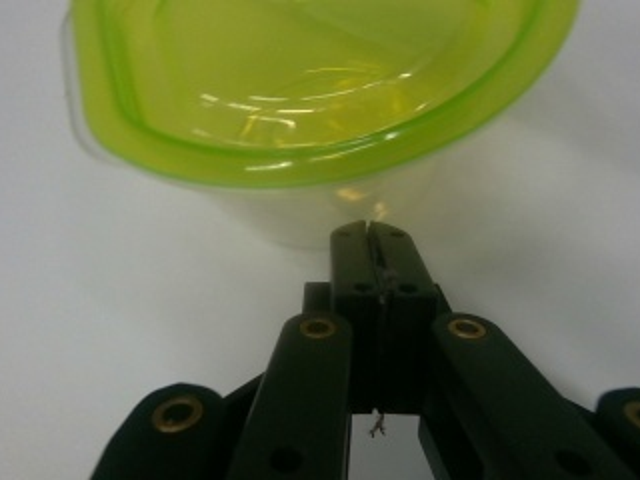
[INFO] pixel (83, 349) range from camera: 5.1 in.
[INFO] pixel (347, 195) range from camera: 4.9 in.
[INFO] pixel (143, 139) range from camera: 6.1 in.
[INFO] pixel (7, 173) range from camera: 6.5 in.
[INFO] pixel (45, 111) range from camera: 6.9 in.
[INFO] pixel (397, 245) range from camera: 3.6 in.
